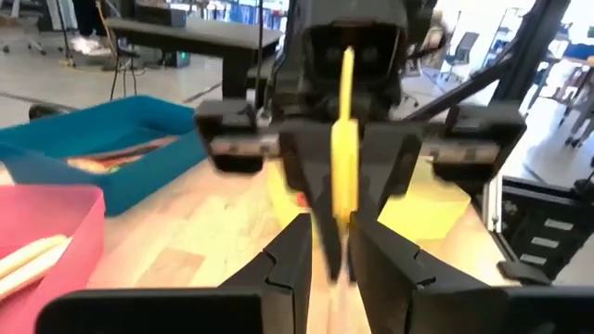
The spot at 335,304 sits 301mm from the camera.
Relative to the camera, the spot at 106,51 sits at a depth of 3894mm.
The spot at 485,191 appears at a camera distance of 490mm.
Seen from the camera, the spot at 24,147 lies at a depth of 396mm.
The Euclidean distance from the spot at 24,147 to the spot at 480,116 measures 519mm.
The spot at 480,116 appears at a camera distance of 152mm.
The spot at 135,232 appears at a camera distance of 349mm.
The distance from the camera to the spot at 217,92 comes out to 3639mm.
